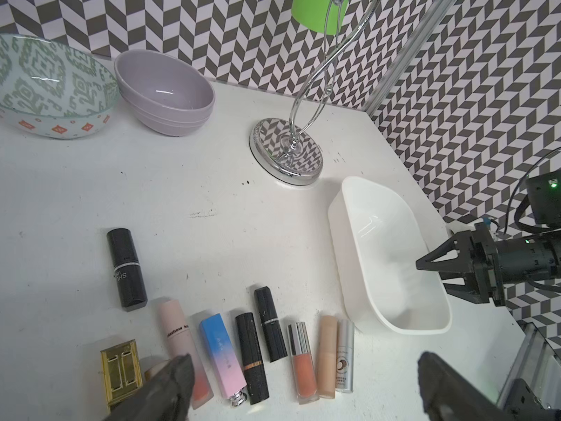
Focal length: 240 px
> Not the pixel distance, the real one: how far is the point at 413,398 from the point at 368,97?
77.9 cm.
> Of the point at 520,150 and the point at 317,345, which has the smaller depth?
The point at 317,345.
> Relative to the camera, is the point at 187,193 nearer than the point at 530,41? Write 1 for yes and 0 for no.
1
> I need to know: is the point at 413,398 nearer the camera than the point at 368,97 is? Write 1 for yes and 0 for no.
1
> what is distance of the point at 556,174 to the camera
27.7 cm.
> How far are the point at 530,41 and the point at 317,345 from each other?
75.4 cm.
